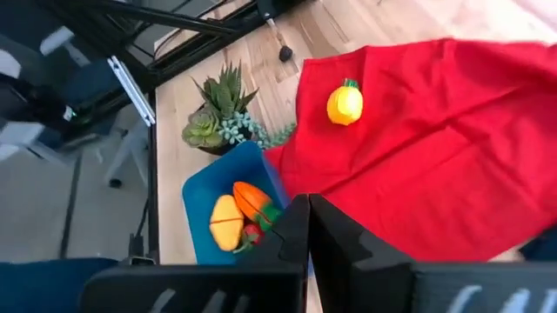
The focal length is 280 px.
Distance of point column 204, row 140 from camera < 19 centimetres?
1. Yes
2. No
2
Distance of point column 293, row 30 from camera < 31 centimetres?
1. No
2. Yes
1
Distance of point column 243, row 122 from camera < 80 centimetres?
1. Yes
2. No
1
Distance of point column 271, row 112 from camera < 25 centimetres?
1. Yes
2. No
2
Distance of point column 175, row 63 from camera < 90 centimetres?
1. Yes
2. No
1
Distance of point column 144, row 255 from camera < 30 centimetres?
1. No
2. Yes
1
